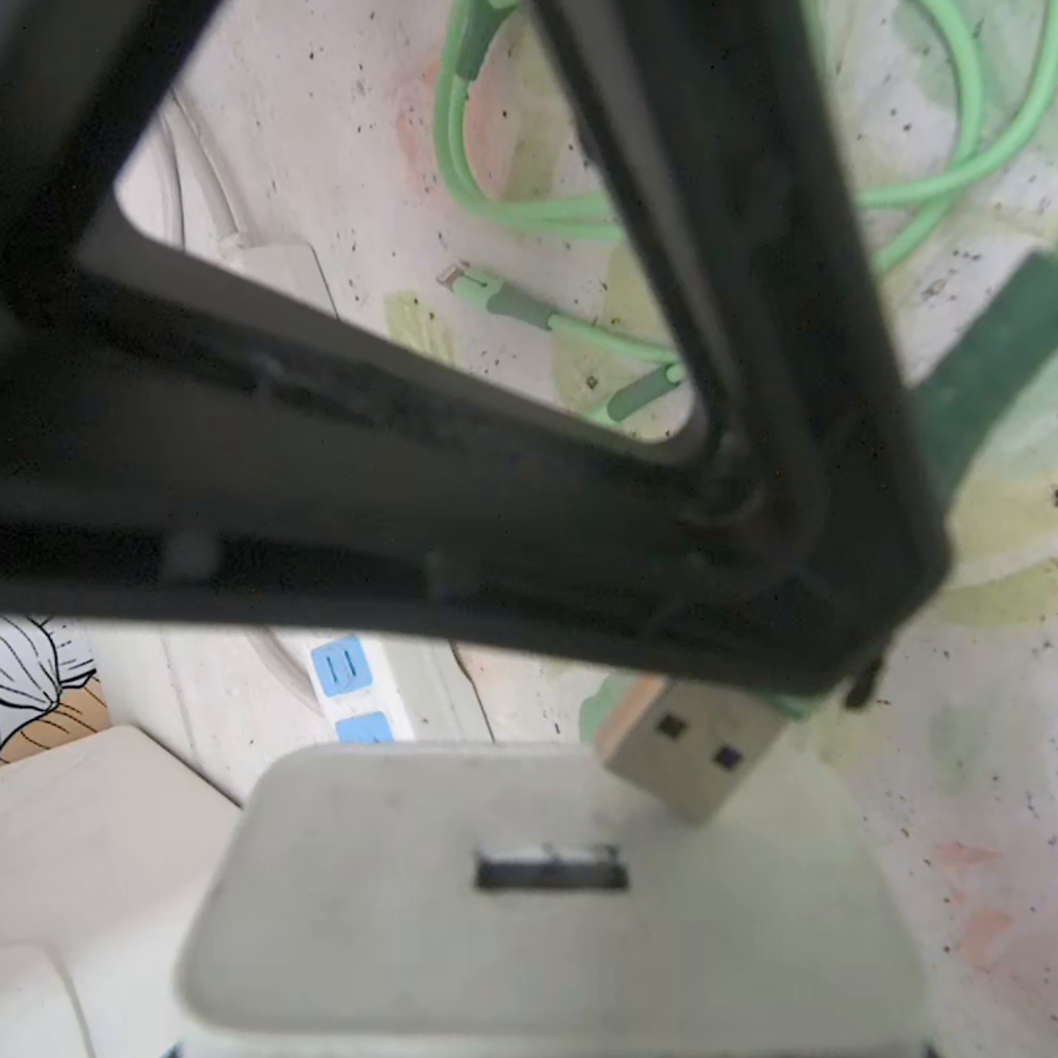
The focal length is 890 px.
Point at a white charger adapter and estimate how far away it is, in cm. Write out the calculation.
Location: (552, 975)
Endpoints: (187, 1025), (925, 1025)
Apparent size = 925 - 187 = 738 px
Physical size ≈ 5.2 cm
Depth = focal length * physical size / apparent size = 890 * 5.2 / 738 = 6.3 cm
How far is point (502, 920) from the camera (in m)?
0.07
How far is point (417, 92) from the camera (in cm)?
24.4
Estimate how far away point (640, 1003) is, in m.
0.06
